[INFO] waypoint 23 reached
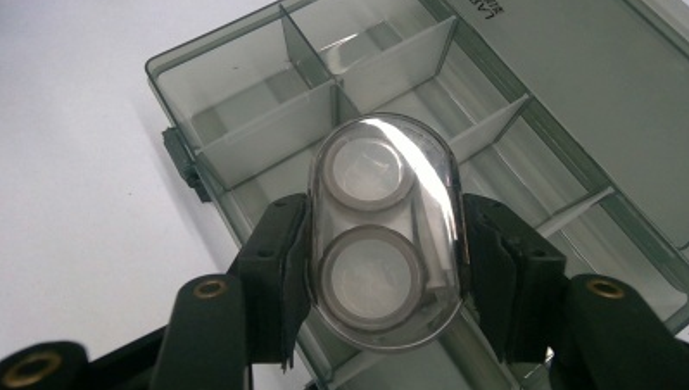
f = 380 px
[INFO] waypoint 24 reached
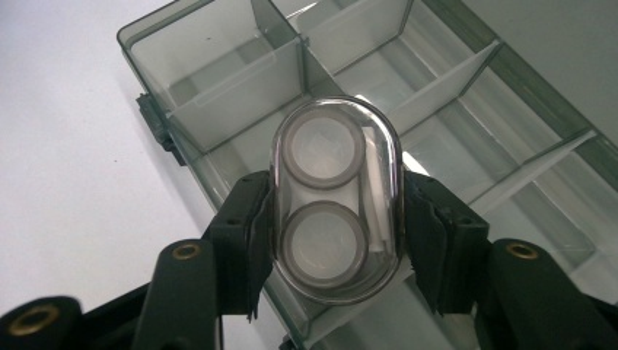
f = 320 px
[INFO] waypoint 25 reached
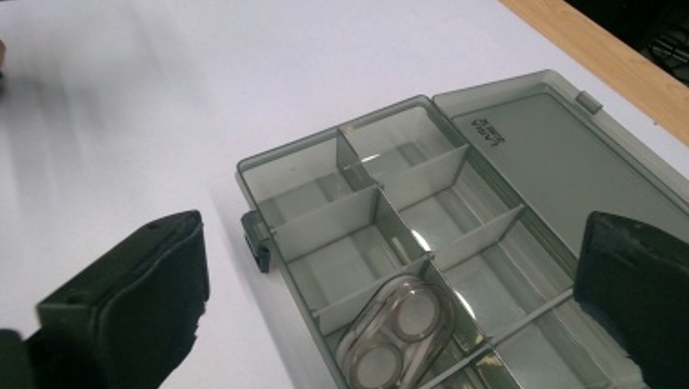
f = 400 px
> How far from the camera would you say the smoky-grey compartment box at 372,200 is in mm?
~223 mm.
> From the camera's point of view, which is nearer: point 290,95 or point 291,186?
Point 291,186.
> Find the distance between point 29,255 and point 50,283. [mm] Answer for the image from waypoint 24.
~18 mm.
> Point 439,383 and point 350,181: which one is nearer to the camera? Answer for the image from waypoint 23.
Point 350,181.
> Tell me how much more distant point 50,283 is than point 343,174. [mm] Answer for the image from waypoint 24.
~63 mm.
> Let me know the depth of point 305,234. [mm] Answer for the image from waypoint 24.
~79 mm.
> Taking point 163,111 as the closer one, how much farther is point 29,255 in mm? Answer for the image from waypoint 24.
~27 mm.
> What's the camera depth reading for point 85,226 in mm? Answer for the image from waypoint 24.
~154 mm.
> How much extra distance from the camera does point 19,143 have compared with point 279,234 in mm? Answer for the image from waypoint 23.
~112 mm.
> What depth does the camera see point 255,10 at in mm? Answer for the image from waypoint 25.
~376 mm.
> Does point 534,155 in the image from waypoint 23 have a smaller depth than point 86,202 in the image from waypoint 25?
Yep.
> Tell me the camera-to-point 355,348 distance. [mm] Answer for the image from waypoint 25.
~175 mm.
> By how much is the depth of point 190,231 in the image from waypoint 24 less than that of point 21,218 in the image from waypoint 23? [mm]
26 mm.
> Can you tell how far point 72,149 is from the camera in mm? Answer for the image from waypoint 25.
~277 mm.
